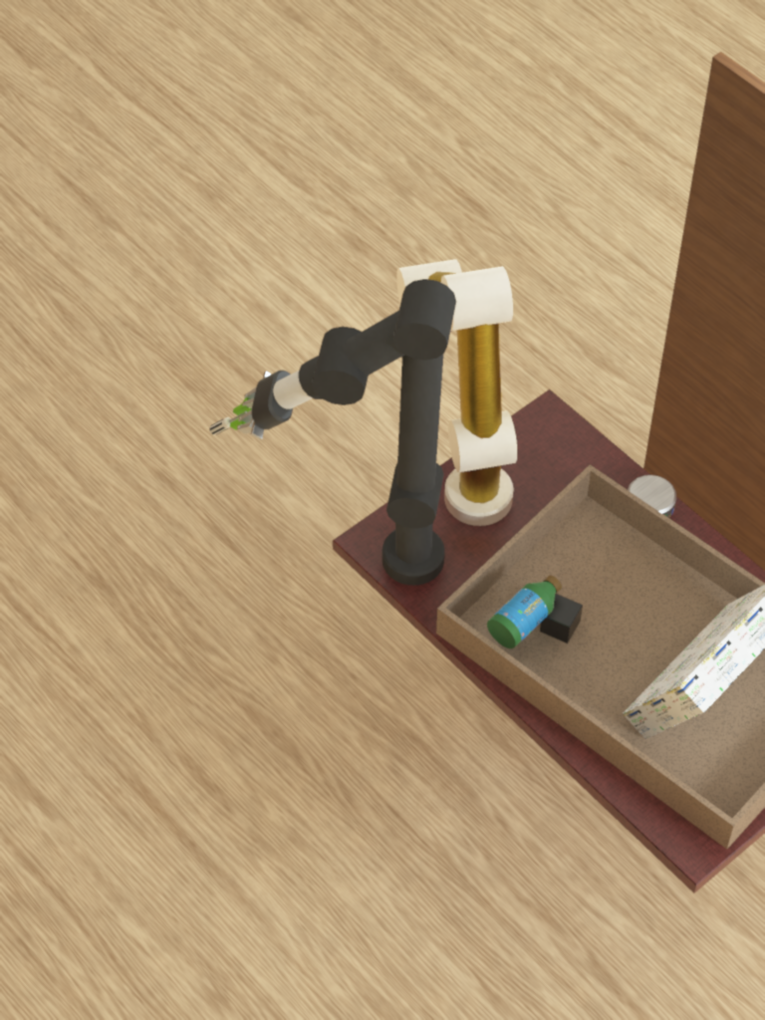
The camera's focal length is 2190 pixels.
- Please identify which of the spot at pixel [302, 530] and the box at [703, 667] is nearest the camera. Return JSON.
- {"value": "box at [703, 667]"}
- Please identify which of the bottle at [523, 612] and the spot at pixel [439, 252] is nearest the camera. Return JSON.
- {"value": "bottle at [523, 612]"}
- Please identify which of the spot at pixel [381, 740] and the block at [562, 619] is nearest the camera. Return JSON.
- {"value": "block at [562, 619]"}
